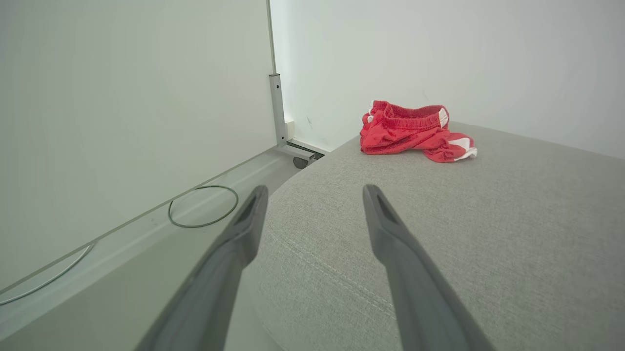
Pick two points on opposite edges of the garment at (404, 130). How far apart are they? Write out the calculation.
Real span ~ 17.9 cm
Endpoints: (362, 127), (468, 136)
Span in pixels = sqrt((468 - 362)**2 + (136 - 127)**2) = 106 px
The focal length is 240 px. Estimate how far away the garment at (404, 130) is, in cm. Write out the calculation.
Distance from the camera = focal length * real span / span in pixels = 240 * 17.9 / 106 = 40.5 cm
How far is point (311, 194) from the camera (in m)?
0.33
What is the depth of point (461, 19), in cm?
57.4
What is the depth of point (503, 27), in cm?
52.9
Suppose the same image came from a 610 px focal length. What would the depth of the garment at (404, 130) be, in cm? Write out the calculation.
Distance from the camera = focal length * real span / span in pixels = 610 * 17.9 / 106 = 103.0 cm
